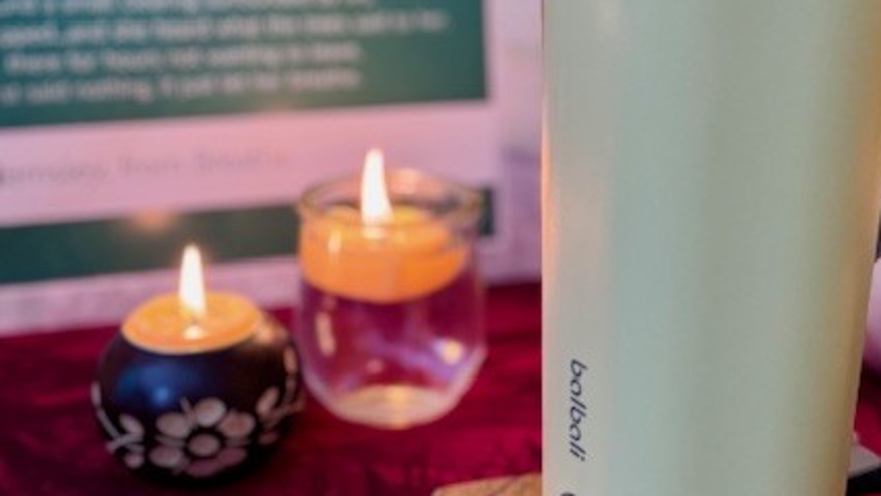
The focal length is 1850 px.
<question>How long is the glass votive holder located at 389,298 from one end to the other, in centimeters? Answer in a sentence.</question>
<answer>A ruler laid along the glass votive holder located at 389,298 would read about 8.3 cm.</answer>
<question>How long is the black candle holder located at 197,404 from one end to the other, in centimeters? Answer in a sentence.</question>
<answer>A ruler laid along the black candle holder located at 197,404 would read about 5.8 cm.</answer>
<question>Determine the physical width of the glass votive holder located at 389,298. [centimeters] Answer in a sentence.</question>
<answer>The real-world width of the glass votive holder located at 389,298 is close to 5.9 cm.</answer>
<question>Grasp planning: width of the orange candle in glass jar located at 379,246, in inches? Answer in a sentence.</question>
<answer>The width of the orange candle in glass jar located at 379,246 is 2.1 in.</answer>
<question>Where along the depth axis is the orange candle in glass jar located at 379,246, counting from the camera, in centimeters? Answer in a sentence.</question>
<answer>The distance from the camera to the orange candle in glass jar located at 379,246 is 57.1 cm.</answer>
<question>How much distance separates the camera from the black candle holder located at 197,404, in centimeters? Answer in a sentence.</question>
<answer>The black candle holder located at 197,404 lies at roughly 51.9 cm from the camera.</answer>
